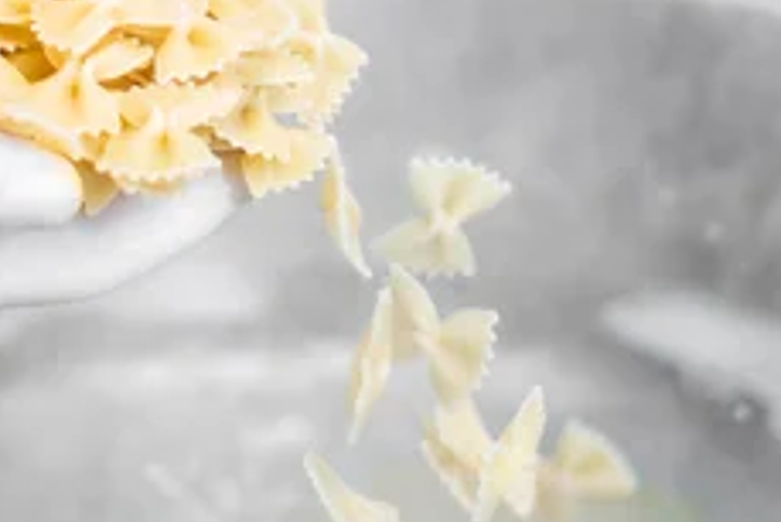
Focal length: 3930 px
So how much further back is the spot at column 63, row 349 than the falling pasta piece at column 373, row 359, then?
18.8 cm
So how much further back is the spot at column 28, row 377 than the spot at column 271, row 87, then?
25.4 cm
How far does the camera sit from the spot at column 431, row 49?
96.8 cm
